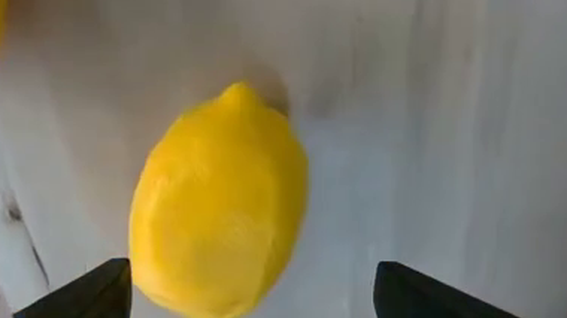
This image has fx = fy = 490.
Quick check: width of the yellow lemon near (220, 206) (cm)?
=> 4.2 centimetres
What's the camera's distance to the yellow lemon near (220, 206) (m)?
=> 0.112 metres
